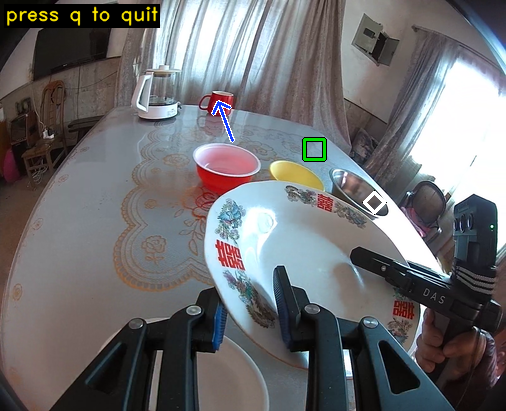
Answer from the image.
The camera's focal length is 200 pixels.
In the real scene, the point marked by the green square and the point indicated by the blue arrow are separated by 38.6 cm, point to point.
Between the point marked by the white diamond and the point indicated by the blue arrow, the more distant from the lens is the point indicated by the blue arrow.
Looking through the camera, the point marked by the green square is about 64.3 cm away.
